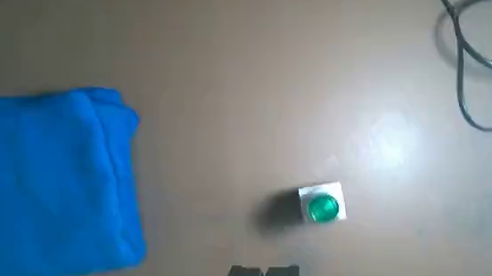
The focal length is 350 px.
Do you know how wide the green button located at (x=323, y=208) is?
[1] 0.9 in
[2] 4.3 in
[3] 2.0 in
[1] 0.9 in
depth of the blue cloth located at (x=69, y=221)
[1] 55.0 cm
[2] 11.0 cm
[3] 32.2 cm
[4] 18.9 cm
[3] 32.2 cm
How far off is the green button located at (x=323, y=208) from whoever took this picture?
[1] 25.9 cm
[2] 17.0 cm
[1] 25.9 cm
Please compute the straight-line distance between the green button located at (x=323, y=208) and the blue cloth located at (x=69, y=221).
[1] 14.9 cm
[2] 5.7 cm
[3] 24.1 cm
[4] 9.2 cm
[3] 24.1 cm
